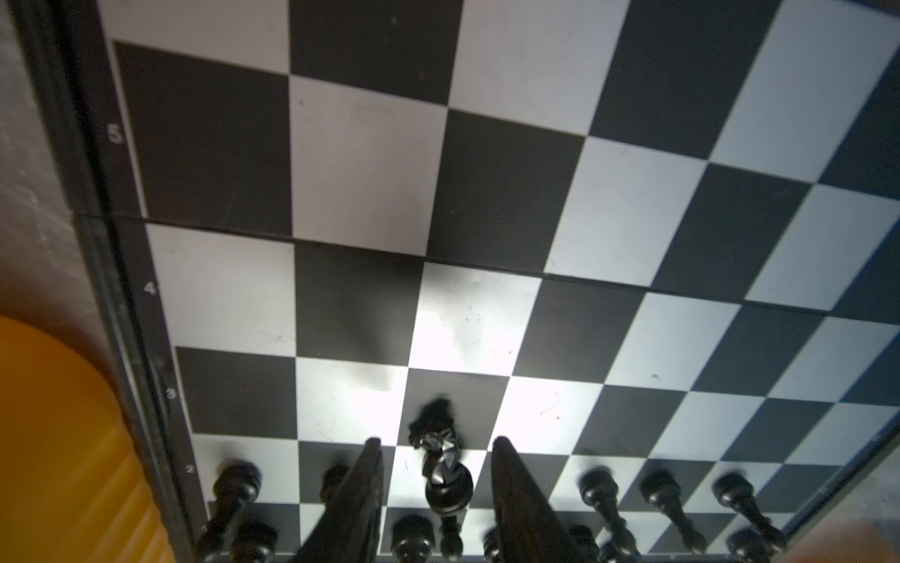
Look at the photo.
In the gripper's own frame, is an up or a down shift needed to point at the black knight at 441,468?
Shift down.
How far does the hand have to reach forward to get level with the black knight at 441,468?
Close to 1.1 cm.
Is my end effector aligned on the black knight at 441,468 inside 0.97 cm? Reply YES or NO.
NO
